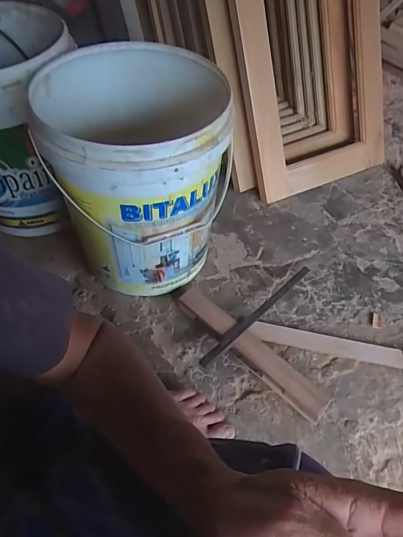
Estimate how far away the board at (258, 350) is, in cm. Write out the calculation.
Edge pixels: (177, 292), (324, 412)
True span ≈ 34.9 cm
Span in pixels = √((324 - 177)² + (412 - 292)²) = 190 px
Focal length ≈ 390 px
Depth = focal length × true span / span in pixels = 390 × 34.9 / 190 = 71.6 cm
